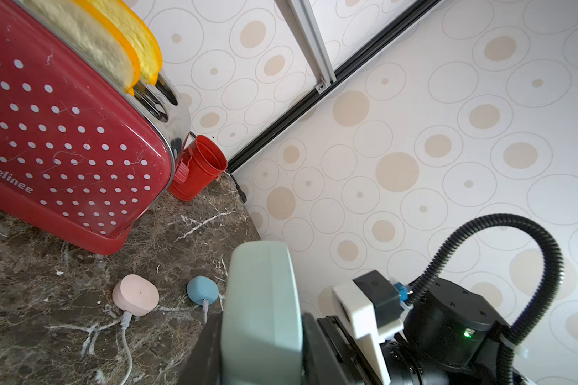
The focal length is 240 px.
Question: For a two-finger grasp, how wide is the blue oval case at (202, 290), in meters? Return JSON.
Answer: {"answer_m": 0.06}

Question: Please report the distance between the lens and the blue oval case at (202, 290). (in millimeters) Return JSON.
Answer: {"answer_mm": 419}

